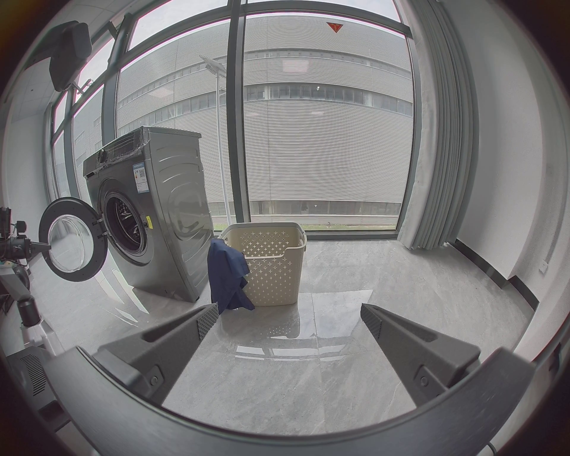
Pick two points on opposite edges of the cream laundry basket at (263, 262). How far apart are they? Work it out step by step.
Physical size ~ 41.8 cm
Edges: (263, 222), (265, 305)
Size in pixels = sqrt((265 - 263)**2 + (305 - 222)**2) = 83 px
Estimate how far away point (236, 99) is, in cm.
83.1
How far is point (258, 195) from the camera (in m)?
1.260
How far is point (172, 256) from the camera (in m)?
0.558
